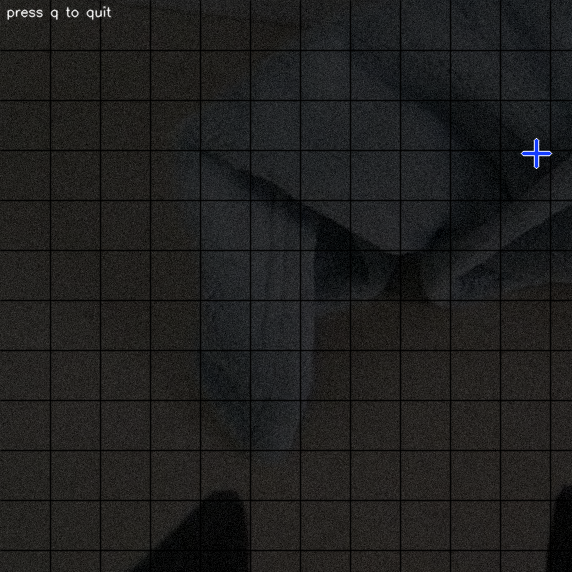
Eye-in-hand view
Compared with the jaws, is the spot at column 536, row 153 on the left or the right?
right

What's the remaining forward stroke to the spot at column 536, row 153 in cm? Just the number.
21.7

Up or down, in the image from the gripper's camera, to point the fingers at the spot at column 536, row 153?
up

